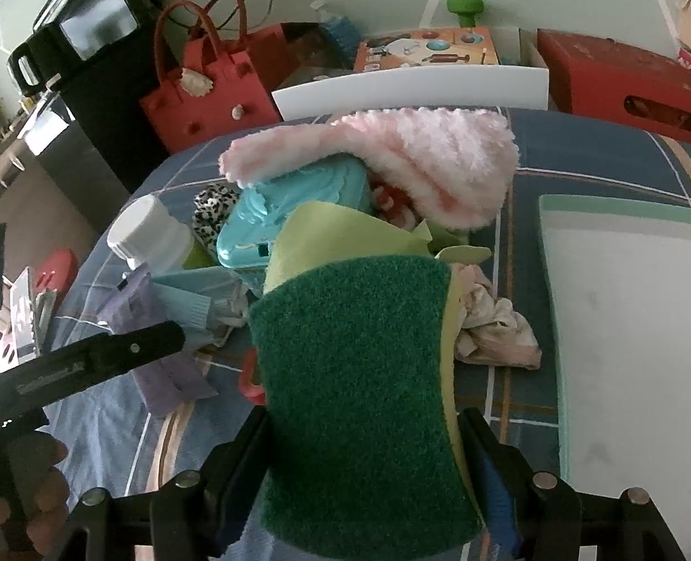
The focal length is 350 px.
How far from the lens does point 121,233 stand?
0.686 feet

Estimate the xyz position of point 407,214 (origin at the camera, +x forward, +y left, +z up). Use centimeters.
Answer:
(20.7, -3.8, 4.1)

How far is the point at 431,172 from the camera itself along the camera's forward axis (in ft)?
0.61

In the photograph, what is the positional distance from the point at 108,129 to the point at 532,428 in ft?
2.60

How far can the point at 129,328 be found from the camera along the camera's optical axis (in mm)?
193

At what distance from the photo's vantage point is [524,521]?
0.05 meters

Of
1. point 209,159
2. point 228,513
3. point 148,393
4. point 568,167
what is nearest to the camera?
point 228,513

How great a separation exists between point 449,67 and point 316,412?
0.46m

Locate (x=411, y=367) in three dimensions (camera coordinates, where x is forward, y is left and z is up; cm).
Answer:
(9.2, -1.8, -2.4)

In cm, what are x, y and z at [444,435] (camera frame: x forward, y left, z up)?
(8.4, -2.7, -4.2)

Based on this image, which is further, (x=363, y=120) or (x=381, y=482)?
(x=363, y=120)

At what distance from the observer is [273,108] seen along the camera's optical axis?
51.5cm

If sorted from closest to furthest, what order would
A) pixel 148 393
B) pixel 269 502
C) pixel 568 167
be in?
pixel 269 502 < pixel 148 393 < pixel 568 167

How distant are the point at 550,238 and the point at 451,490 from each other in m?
0.20

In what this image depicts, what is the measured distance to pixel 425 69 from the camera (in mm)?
393

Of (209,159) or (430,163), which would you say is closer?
(430,163)

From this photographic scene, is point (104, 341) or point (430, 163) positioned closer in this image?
point (104, 341)

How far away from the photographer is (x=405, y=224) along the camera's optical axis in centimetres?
20.7

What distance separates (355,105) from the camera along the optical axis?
464 mm

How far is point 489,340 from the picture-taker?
165 millimetres

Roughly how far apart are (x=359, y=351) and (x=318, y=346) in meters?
0.01

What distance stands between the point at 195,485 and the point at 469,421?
0.08m

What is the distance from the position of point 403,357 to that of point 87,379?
138 mm
